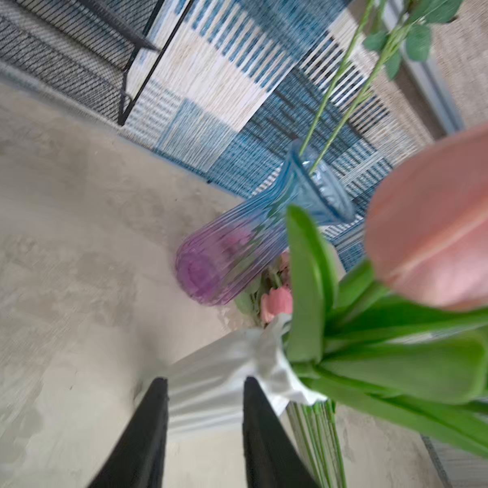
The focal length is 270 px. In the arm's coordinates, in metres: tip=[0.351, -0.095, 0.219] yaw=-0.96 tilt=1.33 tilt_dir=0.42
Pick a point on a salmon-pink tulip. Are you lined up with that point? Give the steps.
Salmon-pink tulip: at (276, 300)
Spot straight below the gripper: (47, 468)
Error right in the picture ≈ 0.245 m
Error up in the picture ≈ 0.204 m
Picture right, in the arm's axes = (cos(yaw), sin(yaw)) = (cos(-0.96), sin(-0.96)) = (0.574, -0.819)
Picture up, in the arm's axes = (-sin(yaw), cos(yaw)) = (0.819, 0.574)
Move = error right × picture right + error up × picture up = 0.245 × (0.574, -0.819) + 0.204 × (0.819, 0.574) = (0.308, -0.084) m
Goal = tip + move = (0.351, -0.095) + (0.308, -0.084) = (0.659, -0.179) m
Distance to move = √(0.308² + (-0.084)²) = 0.319 m
Lined up (within 0.02 m)? 0.319 ≥ 0.02, so no
